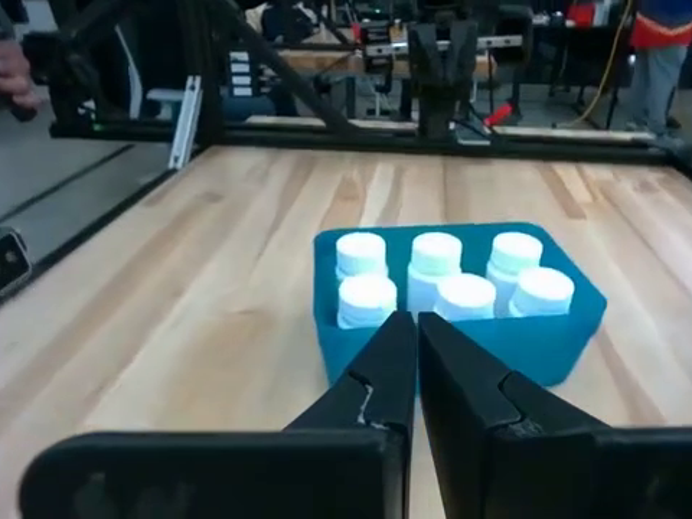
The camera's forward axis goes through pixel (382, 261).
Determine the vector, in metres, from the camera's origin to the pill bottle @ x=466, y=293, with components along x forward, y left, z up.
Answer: [0.295, -0.055, -0.023]
